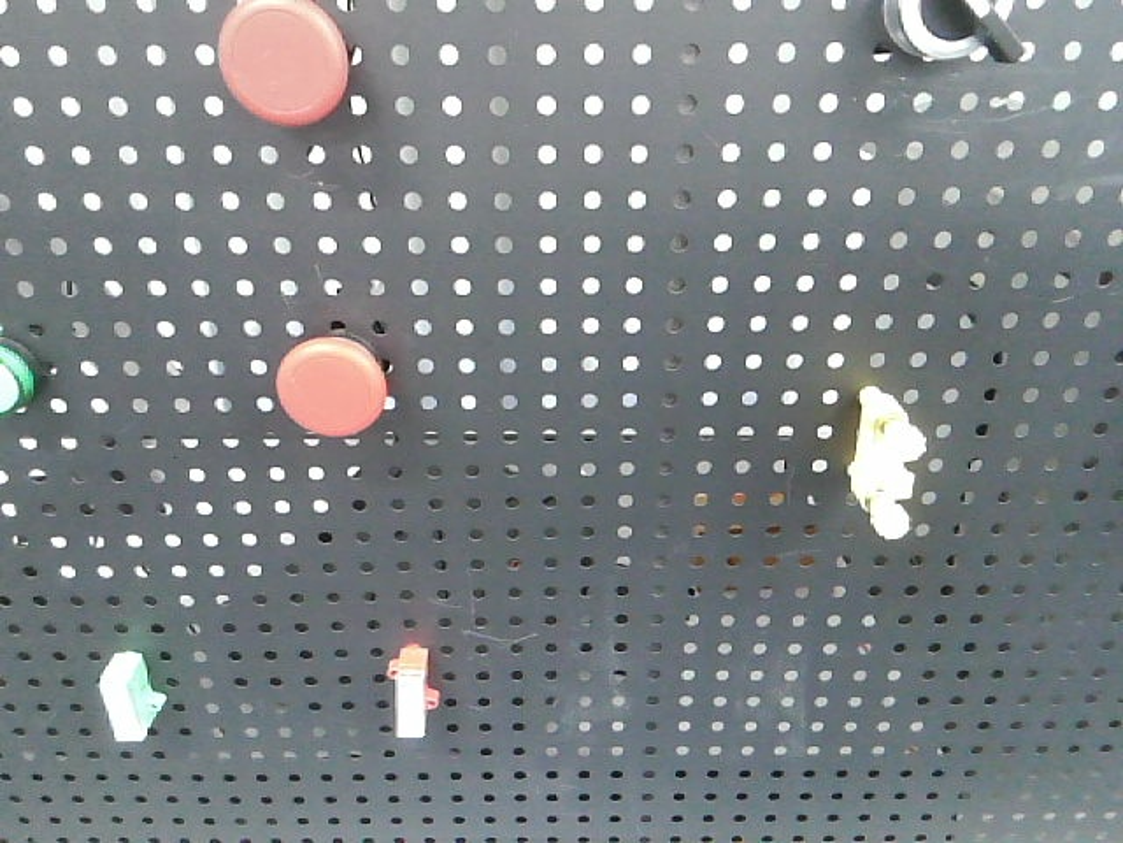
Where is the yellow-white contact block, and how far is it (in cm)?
(888, 441), 30.9 cm
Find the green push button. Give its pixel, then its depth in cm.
(18, 376), 31.6 cm
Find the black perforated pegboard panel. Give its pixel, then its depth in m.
(422, 420), 0.342 m
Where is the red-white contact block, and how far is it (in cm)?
(414, 696), 38.3 cm
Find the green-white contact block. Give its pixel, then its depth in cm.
(128, 696), 38.1 cm
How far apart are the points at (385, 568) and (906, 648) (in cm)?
23.9
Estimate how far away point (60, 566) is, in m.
0.370
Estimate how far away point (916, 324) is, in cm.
32.9
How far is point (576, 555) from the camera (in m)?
0.373
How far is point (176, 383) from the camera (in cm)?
33.5
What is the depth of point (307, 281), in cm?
31.5
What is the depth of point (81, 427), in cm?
34.1
